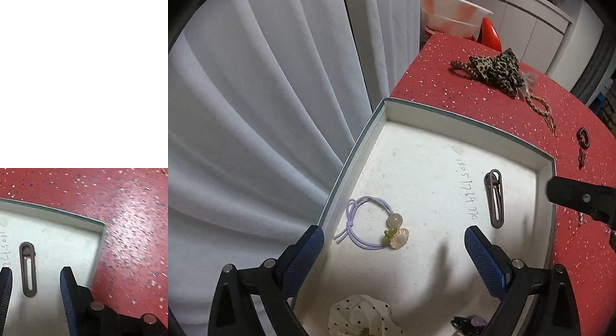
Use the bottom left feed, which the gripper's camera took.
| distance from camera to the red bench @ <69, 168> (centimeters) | 19.5 |
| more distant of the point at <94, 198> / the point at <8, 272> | point at <94, 198> |
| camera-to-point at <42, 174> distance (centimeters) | 19.8 |
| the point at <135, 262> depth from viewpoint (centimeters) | 17.8 |
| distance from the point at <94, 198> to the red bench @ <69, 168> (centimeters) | 5.0 |
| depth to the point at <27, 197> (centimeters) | 19.7 |
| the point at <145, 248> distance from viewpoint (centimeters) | 17.8 |
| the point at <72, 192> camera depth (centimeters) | 19.2 |
